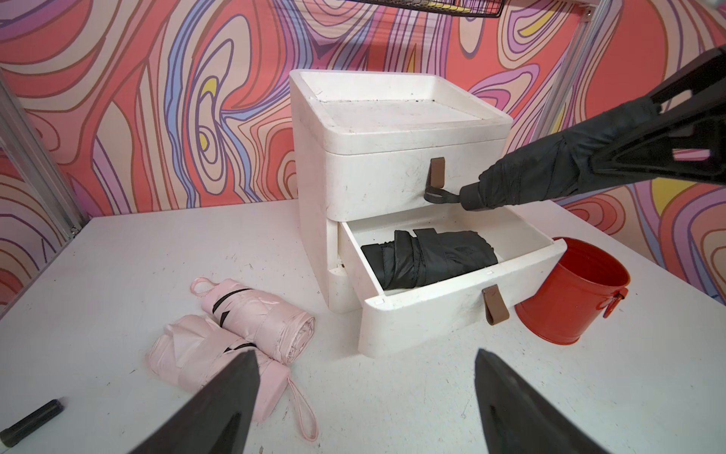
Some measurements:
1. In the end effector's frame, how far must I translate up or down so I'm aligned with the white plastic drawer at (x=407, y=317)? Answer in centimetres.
8.9 centimetres down.
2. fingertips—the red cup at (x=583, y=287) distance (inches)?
14.0 inches.
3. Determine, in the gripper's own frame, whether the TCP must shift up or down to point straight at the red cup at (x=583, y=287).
Down.
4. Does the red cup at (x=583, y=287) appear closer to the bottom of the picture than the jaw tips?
No.
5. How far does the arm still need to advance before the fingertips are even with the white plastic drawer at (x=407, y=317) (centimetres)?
10.8 centimetres.
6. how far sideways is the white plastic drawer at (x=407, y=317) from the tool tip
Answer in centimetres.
3.9 centimetres right.
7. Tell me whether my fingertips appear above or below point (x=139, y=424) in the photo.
Above.
